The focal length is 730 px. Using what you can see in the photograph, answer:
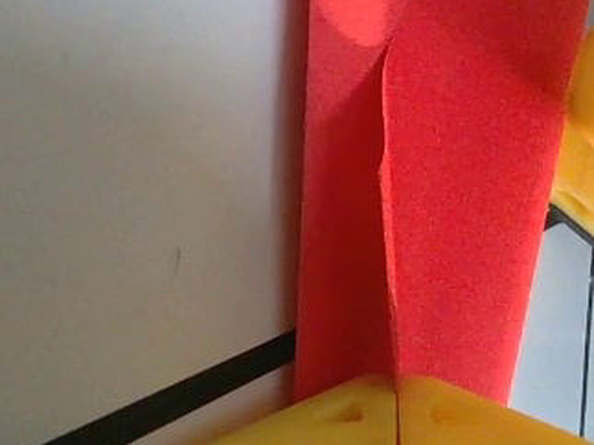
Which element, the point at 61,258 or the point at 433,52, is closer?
the point at 61,258

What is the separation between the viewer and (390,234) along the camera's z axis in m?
0.097

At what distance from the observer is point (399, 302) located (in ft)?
0.325

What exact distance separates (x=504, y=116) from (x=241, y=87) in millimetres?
45

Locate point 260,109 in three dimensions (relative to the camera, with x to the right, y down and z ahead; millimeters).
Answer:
(-4, -13, 82)

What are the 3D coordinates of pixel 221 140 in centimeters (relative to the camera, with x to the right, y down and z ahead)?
(-0.8, -0.9, 7.8)

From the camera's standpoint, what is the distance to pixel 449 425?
0.079 m

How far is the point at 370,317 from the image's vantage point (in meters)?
0.098

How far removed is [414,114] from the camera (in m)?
0.096

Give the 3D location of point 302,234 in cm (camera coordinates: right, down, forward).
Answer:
(0.1, 0.1, 8.9)

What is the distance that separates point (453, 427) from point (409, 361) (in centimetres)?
2.4

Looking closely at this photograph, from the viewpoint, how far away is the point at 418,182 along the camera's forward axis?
0.098 m

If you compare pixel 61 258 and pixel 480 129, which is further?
pixel 480 129

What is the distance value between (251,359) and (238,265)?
1.2cm

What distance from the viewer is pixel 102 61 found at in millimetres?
66

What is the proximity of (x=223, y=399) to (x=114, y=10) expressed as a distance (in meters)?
0.044

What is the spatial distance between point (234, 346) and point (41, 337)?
0.024 meters

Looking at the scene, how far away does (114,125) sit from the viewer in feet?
0.222

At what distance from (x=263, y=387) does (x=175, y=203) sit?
0.028m

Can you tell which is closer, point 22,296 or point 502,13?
point 22,296

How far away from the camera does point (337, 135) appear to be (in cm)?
8.9
